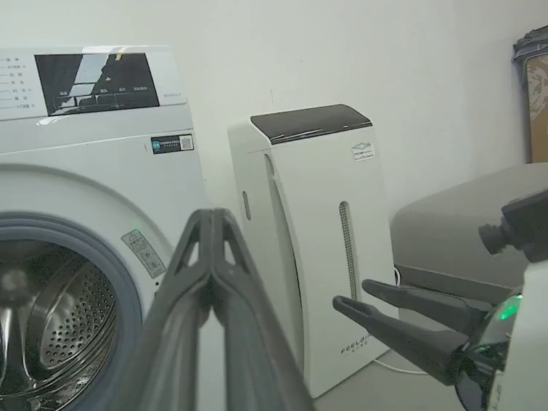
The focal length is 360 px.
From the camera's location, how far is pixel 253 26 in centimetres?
114.2

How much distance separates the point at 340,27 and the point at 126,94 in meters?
1.123

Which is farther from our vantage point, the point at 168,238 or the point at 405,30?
the point at 405,30

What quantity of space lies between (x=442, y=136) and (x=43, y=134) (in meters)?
1.740

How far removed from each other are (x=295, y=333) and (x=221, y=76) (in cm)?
77.8

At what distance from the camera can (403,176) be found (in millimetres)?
1623

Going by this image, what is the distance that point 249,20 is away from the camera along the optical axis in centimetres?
113.1

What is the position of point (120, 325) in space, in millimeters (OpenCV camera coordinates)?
(-223, 176, 487)

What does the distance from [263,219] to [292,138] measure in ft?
0.712

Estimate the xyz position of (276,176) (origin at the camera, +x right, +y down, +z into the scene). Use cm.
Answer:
(0.0, -6.8, 84.3)

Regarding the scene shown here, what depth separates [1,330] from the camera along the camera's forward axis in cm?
66.8

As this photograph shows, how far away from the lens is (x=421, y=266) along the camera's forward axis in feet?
4.794

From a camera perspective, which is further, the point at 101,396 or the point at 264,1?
the point at 264,1

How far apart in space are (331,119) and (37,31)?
0.785 m

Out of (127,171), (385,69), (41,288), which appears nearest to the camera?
(127,171)

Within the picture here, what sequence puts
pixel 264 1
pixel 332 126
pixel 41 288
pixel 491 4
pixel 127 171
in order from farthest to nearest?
pixel 491 4, pixel 264 1, pixel 332 126, pixel 41 288, pixel 127 171

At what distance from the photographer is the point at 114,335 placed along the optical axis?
498 mm

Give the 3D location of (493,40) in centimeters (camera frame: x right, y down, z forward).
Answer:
(112.5, -85.6, 196.1)

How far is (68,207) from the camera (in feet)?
1.395

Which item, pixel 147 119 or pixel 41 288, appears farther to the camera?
pixel 41 288

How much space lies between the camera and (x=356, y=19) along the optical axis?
139.4cm

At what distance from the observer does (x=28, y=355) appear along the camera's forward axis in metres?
0.704

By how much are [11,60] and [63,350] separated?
647mm
